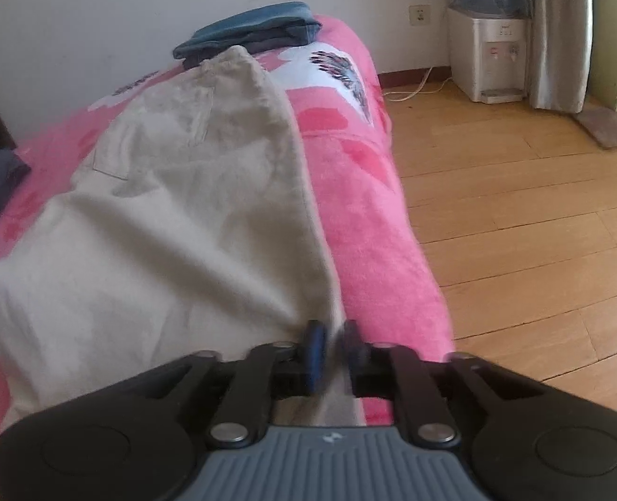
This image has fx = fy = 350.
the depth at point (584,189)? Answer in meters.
The depth is 0.813 meters.
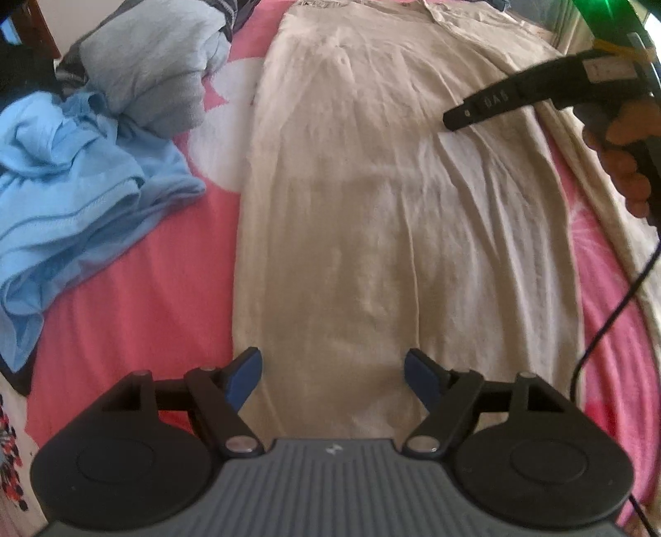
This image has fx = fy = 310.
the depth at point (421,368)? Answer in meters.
The depth is 0.122 meters.
